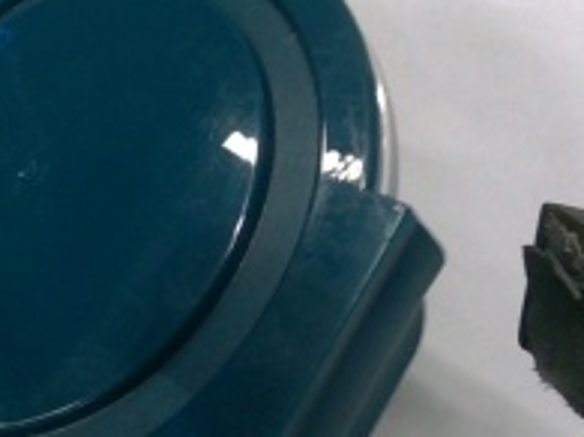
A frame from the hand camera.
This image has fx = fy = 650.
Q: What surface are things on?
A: A plain whitish surface
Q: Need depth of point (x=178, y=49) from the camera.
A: 13.7cm.
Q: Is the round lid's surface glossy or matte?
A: Glossy, with bright reflections
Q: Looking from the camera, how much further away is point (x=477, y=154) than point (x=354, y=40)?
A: 5.8cm.
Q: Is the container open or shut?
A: The container appears shut, with its lid on.
